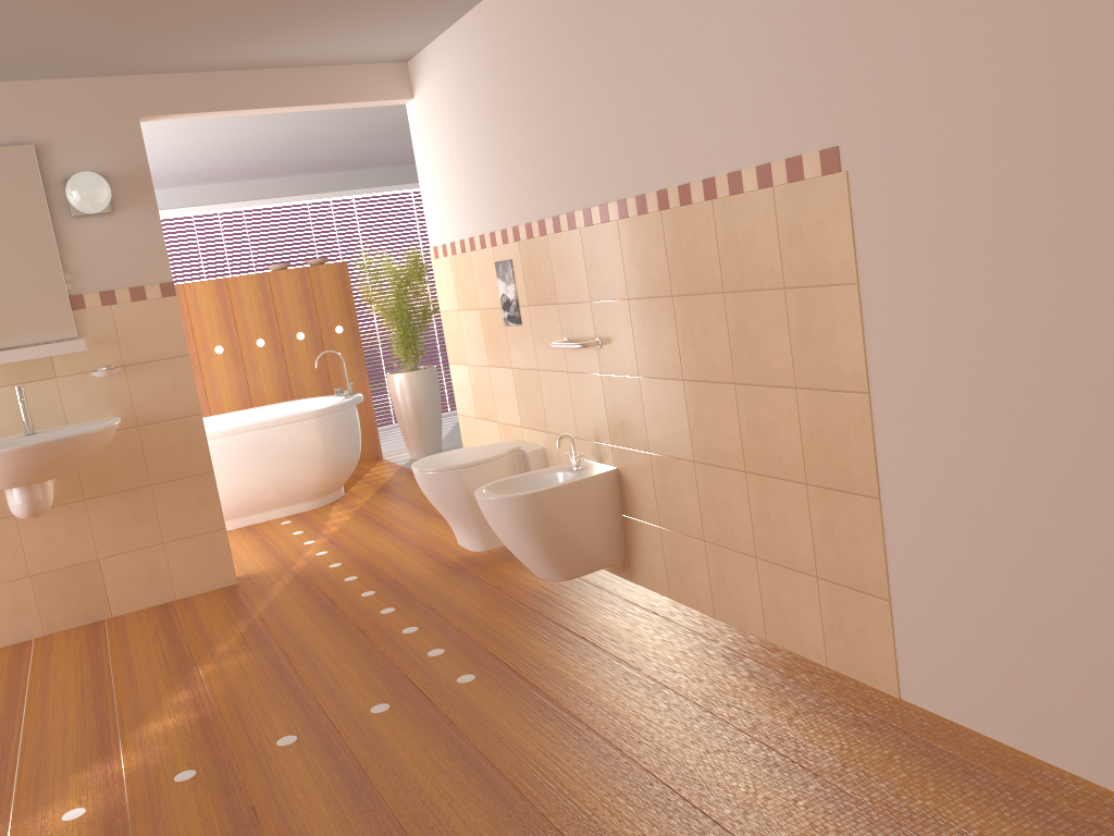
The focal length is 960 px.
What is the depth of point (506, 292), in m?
4.114
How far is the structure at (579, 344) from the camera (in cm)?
359.7
